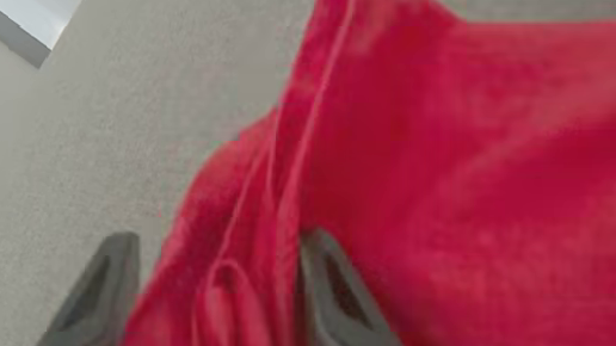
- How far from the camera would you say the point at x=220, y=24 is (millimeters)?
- Estimated at 324 millimeters.
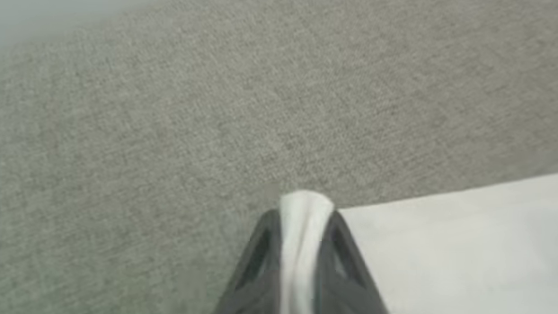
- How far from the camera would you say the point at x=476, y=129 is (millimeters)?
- Estimated at 131 millimeters.
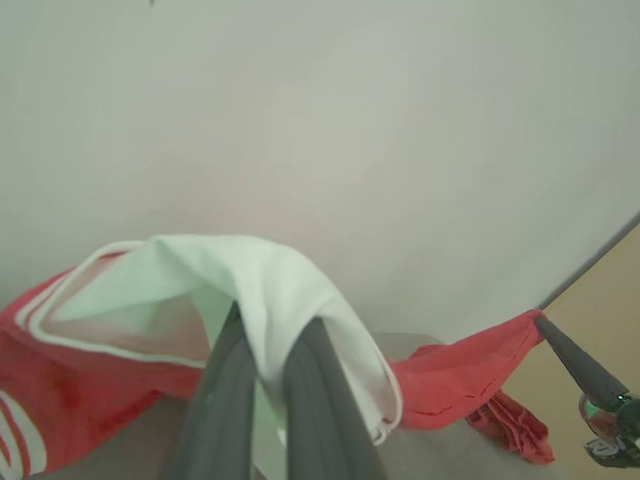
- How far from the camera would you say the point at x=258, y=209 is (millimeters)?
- Estimated at 480 millimeters.
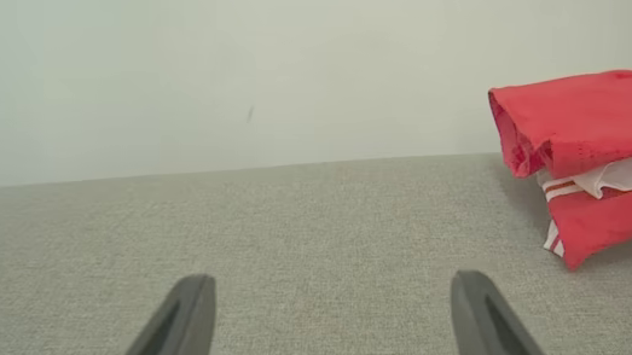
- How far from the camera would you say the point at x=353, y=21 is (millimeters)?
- Estimated at 616 millimeters.
